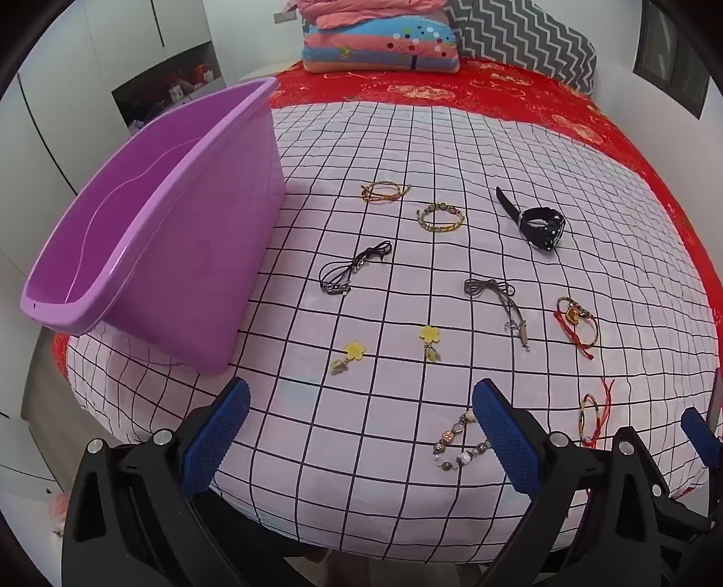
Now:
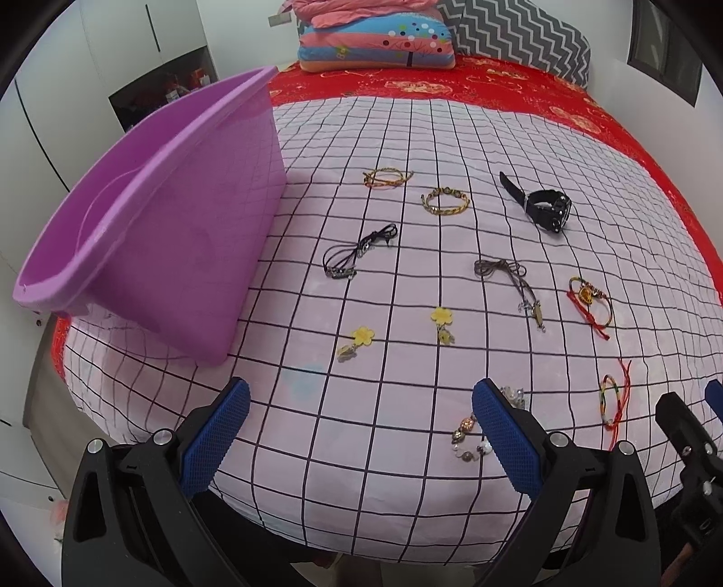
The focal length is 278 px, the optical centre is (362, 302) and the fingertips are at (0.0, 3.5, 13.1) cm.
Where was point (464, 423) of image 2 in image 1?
[445, 436]
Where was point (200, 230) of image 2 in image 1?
[204, 243]
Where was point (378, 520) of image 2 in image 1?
[364, 520]
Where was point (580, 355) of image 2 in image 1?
[563, 374]
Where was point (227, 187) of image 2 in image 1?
[229, 199]
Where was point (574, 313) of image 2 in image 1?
[560, 333]
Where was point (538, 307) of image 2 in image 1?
[524, 327]
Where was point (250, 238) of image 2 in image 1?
[250, 250]
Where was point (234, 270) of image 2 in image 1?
[234, 285]
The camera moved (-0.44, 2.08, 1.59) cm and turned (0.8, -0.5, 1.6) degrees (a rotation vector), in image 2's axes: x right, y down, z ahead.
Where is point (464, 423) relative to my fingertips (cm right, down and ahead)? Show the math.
In image 1: (445, 436)
Lens distortion: too large to triangulate
Estimated depth ≈ 20.4 cm
Right of the camera ≈ 8.5 cm
Down from the camera ≈ 10.1 cm
From the fingertips = (right, down, depth) − fingertips = (8.5, 10.1, 20.4) − (0.0, 3.5, 13.1) = (8.5, 6.6, 7.3) cm
Would closing now pinch that exact spot? no
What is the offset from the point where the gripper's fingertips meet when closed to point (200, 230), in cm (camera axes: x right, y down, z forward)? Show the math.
In image 1: (204, 243)
Lens distortion: too large to triangulate
Estimated depth ≈ 18.4 cm
Right of the camera ≈ -12.6 cm
Down from the camera ≈ -5.6 cm
From the fingertips = (right, down, depth) − fingertips = (-12.6, -5.6, 18.4) − (0.0, 3.5, 13.1) = (-12.6, -9.1, 5.3) cm
Would closing now pinch that exact spot? no
